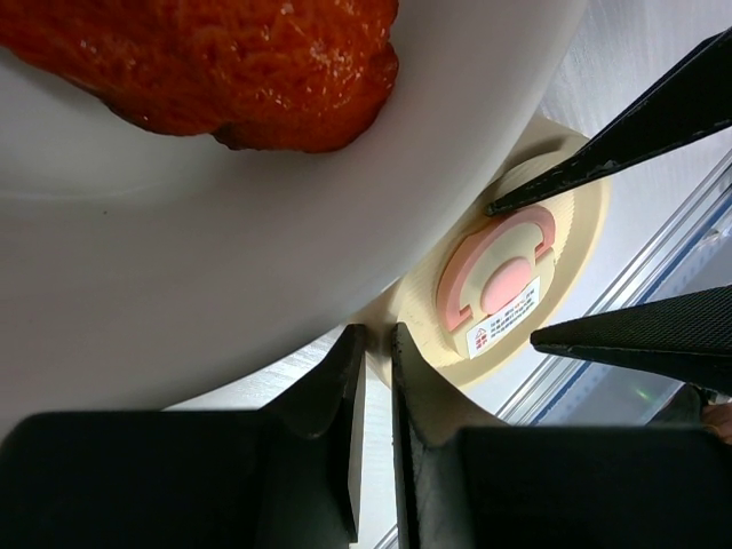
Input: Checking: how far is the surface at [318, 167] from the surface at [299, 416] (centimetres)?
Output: 4.1 centimetres
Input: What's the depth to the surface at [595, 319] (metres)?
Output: 0.135 metres
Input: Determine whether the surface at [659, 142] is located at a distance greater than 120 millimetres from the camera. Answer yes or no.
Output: no
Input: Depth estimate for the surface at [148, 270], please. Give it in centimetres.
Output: 6.4 centimetres
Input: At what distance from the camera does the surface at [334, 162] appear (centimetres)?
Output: 7.4 centimetres
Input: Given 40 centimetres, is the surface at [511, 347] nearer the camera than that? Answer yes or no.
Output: yes
